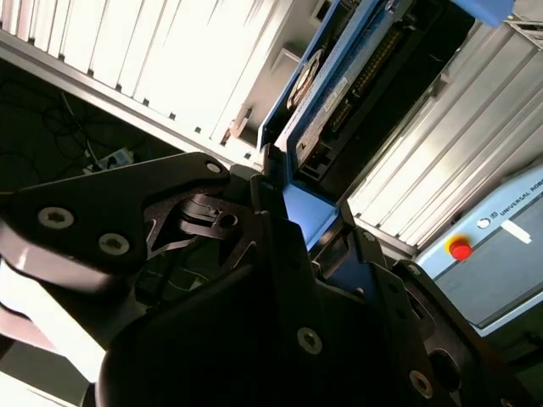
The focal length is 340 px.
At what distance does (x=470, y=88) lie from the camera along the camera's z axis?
43.2cm

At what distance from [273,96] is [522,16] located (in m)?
0.277

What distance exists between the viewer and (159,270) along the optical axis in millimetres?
1720

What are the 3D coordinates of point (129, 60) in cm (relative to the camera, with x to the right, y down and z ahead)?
(-18.5, -18.5, 43.6)

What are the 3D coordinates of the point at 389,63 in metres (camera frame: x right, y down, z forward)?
(0.041, -0.048, 0.115)

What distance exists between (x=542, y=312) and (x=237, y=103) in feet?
7.144

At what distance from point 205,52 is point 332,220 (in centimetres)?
36.8

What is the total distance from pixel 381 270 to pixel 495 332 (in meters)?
2.363

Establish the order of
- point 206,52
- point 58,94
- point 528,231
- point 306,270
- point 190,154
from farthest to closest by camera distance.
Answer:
1. point 58,94
2. point 528,231
3. point 206,52
4. point 190,154
5. point 306,270

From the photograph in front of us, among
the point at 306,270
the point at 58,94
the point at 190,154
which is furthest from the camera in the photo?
the point at 58,94

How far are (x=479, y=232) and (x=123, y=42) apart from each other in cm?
56.5

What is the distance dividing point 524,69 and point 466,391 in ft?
1.562

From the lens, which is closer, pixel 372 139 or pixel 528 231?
pixel 372 139

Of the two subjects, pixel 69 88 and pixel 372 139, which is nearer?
pixel 372 139

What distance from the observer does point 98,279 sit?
6.5cm

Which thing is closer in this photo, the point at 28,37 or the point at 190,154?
the point at 190,154

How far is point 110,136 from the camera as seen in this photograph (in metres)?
1.375

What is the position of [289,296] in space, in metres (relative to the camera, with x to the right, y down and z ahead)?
(0.004, 0.021, 0.075)

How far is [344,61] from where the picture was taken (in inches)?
5.16

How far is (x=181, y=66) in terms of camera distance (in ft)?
1.433

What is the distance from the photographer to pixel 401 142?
1.552ft

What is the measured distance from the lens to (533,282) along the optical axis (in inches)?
21.69

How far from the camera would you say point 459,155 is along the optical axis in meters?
0.479
